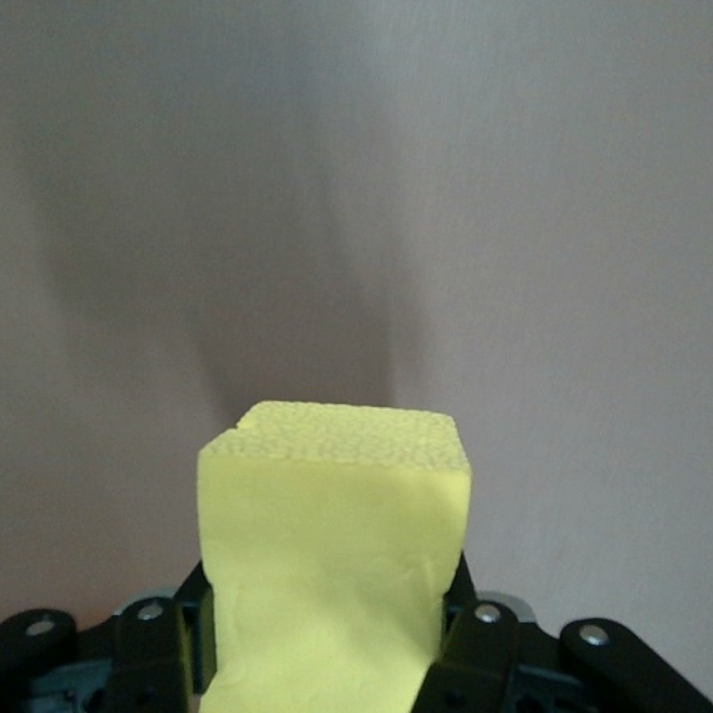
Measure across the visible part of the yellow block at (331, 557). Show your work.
Actual size ≈ 5.5 cm
Opposite edges: (202, 557), (458, 557)
Apparent size = 458 - 202 = 256 px
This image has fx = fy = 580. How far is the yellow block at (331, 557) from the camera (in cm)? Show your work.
Depth = focal length · actual size / apparent size = 580 · 5.5 / 256 = 12.5 cm
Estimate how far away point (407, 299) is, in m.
0.23
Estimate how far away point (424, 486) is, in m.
0.12
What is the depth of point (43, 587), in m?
0.25
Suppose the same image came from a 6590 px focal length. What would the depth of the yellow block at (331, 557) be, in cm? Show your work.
Depth = focal length · actual size / apparent size = 6590 · 5.5 / 256 = 141.6 cm
